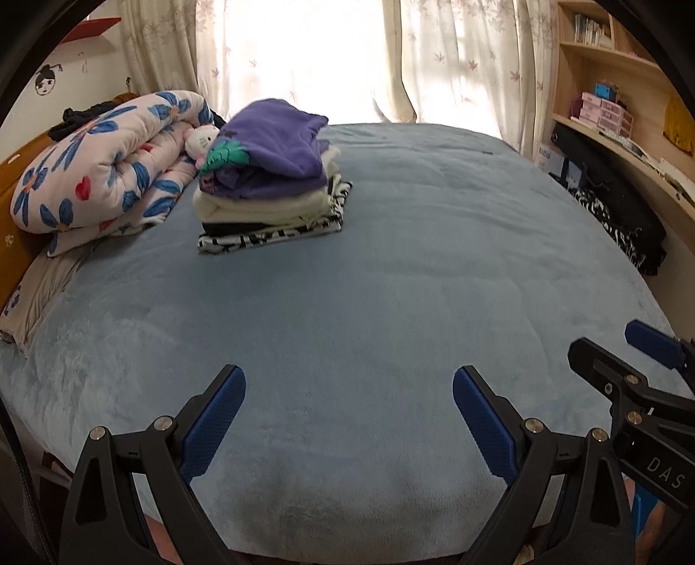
In the depth comparison of pixel (320,456) and pixel (267,378), the closer one is pixel (320,456).
For pixel (509,334) versus pixel (549,392), closer to the camera is pixel (549,392).
The estimated distance from pixel (320,456) to pixel (521,318) is 38 cm.
The image puts pixel (521,318) at a depth of 39 cm.
Looking through the camera, pixel (182,292) is about 44 cm away.
Looking through the camera, pixel (263,267) is about 47 cm away.
